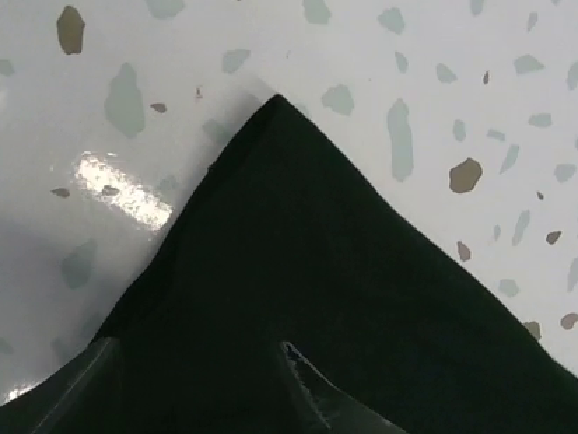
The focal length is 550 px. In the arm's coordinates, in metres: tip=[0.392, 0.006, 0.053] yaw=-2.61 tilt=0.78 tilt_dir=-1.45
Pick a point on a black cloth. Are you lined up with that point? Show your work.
Black cloth: at (286, 247)
Spot straight below the gripper: (152, 316)
Error right in the image ~ 0.051 m
Error up in the image ~ 0.021 m
Image right, in the arm's axes = (cos(yaw), sin(yaw)) = (cos(-2.61), sin(-2.61)) = (-0.862, -0.507)
Image up, in the arm's axes = (-sin(yaw), cos(yaw)) = (0.507, -0.862)
Move = error right * image right + error up * image up = 0.051 * (-0.862, -0.507) + 0.021 * (0.507, -0.862) = (-0.033, -0.044) m
New position = tip + move = (0.392, 0.006) + (-0.033, -0.044) = (0.359, -0.038) m
Length of the move = sqrt((-0.033)**2 + (-0.044)**2) = 0.055 m
Lined up (within 0.02 m)? 0.055 >= 0.02, so no
